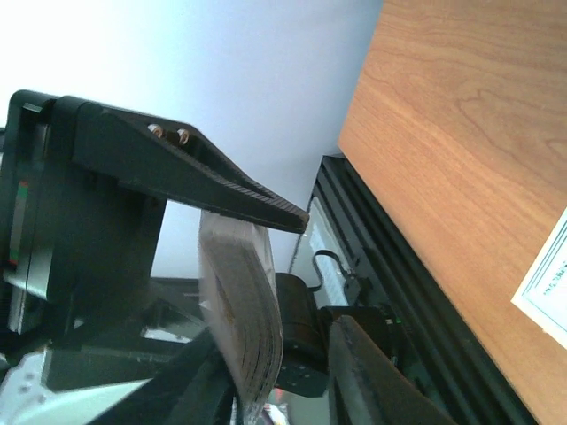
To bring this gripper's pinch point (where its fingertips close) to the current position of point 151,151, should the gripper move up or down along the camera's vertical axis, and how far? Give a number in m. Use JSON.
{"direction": "up", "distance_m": 0.053}

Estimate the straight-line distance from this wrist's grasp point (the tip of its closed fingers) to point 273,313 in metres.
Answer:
0.007

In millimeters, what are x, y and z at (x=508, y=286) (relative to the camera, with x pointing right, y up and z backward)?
(135, -45, -206)

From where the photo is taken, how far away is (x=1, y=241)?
0.12 metres

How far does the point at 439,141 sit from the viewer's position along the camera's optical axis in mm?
278

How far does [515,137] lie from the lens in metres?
0.21

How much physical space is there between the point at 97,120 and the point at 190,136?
4.3 cm

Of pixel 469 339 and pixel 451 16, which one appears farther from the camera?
pixel 451 16

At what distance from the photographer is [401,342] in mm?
288

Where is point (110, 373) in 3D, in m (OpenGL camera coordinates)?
(-0.065, -0.060, -0.128)

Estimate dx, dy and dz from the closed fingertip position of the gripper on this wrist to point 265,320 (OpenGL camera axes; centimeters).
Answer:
(-0.6, 0.3, -0.2)

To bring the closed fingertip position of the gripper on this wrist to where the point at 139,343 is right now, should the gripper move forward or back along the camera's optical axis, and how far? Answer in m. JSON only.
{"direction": "forward", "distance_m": 0.038}

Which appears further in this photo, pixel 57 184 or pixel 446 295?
pixel 446 295

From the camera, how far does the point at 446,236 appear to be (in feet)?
0.86

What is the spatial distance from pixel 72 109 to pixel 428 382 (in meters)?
0.28

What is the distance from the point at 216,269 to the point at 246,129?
0.43m

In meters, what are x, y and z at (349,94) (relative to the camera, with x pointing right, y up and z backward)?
(0.093, 0.167, -0.493)

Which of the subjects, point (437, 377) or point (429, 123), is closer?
point (437, 377)

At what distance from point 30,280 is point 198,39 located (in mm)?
390

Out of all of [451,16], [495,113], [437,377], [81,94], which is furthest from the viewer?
[81,94]

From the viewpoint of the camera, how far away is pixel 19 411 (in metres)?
0.28

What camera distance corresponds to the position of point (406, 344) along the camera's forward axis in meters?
0.28

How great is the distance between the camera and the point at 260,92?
47.4cm

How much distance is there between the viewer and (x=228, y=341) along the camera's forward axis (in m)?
0.10

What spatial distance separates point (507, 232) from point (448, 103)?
11.6 centimetres

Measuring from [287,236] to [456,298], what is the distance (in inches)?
15.71

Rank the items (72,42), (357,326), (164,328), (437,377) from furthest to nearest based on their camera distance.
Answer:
(72,42), (437,377), (164,328), (357,326)
